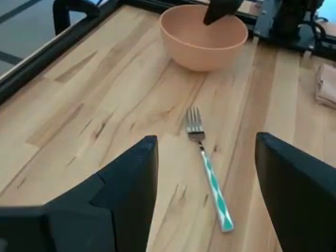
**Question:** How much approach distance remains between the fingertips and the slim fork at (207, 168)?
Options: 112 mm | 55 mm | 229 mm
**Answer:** 229 mm

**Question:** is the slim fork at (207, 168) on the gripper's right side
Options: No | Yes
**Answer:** Yes

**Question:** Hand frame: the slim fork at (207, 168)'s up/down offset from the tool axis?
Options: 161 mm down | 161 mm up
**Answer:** 161 mm down

